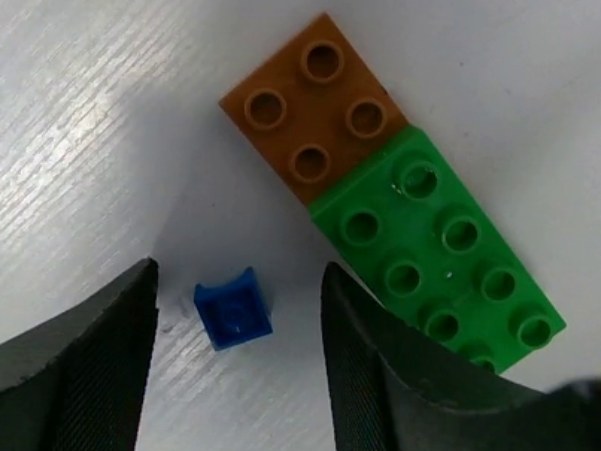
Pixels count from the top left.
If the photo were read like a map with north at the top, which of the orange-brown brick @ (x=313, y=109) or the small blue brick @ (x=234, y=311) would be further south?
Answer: the small blue brick
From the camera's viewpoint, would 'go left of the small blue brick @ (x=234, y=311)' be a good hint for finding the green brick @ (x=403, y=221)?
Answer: no
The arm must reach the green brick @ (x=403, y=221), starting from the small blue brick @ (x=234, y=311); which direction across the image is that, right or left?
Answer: right
